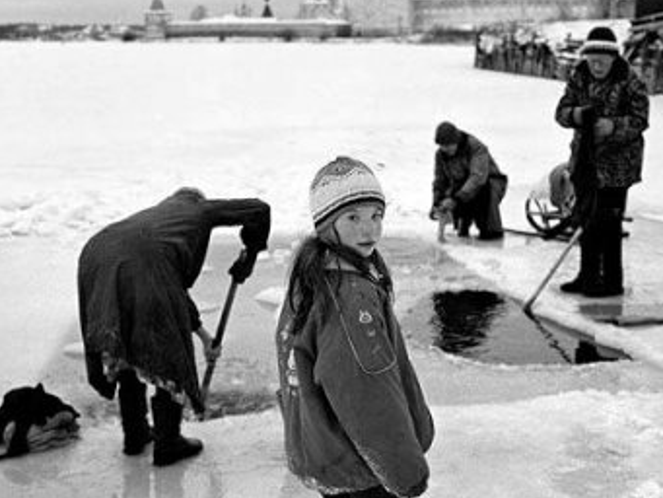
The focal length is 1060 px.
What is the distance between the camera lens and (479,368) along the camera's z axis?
5.48 meters

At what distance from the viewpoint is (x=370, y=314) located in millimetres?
2063

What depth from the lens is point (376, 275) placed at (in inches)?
83.4

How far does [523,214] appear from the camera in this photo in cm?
1031

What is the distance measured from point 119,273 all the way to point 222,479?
2.90ft

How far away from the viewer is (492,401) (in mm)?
4945

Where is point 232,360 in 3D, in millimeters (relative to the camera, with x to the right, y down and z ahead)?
(-512, 577, 5507)

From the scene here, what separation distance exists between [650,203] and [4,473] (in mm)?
8158

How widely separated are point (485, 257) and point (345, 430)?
6233mm

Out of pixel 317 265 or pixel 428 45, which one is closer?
pixel 317 265

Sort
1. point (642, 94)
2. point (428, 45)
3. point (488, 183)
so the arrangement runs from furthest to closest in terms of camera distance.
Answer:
point (428, 45) > point (488, 183) > point (642, 94)

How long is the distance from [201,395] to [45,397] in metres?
0.70

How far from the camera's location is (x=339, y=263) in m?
2.07

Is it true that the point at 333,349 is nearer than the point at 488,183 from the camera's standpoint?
Yes

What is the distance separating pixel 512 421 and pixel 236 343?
1767 millimetres

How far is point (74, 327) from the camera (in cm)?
605

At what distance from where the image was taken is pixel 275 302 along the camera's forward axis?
21.7 ft

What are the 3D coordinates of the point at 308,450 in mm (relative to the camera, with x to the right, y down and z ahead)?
(-48, 421, 2233)

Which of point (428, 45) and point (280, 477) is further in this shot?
point (428, 45)

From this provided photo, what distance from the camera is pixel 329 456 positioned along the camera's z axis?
86.8 inches

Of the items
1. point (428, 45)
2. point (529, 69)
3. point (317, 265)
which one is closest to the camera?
point (317, 265)

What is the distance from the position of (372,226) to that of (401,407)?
0.37 meters

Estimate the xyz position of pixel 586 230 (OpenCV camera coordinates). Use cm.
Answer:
(167, -12, 687)
